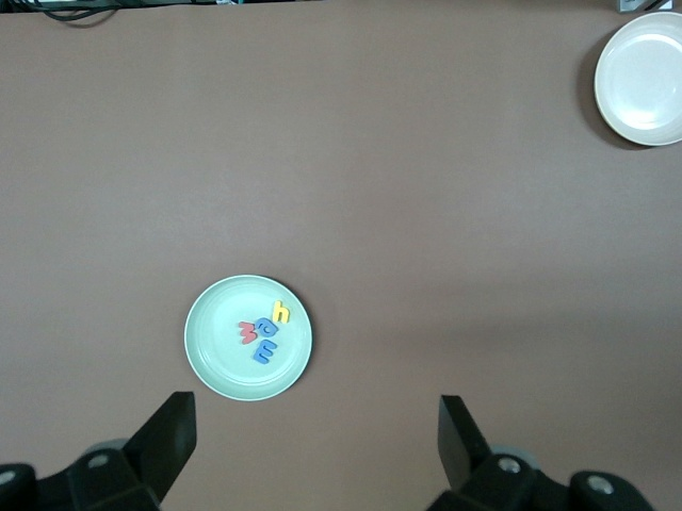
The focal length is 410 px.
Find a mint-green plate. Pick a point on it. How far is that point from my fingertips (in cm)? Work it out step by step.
Where the fingertips would meet: pixel (318, 416), depth ≈ 16.4 cm
Mint-green plate: pixel (228, 364), depth ≈ 66.5 cm
Forward = object depth - fingertip depth = 66.5 - 16.4 = 50.1 cm
Right of the fingertips ≈ -17.6 cm
Down from the fingertips ≈ 10.7 cm
Distance = √(forward² + right² + down²) = √(50.1² + (-17.6)² + 10.7²) = 54.2 cm
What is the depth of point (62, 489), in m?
0.10
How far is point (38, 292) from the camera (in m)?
0.66
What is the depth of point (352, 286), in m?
0.67
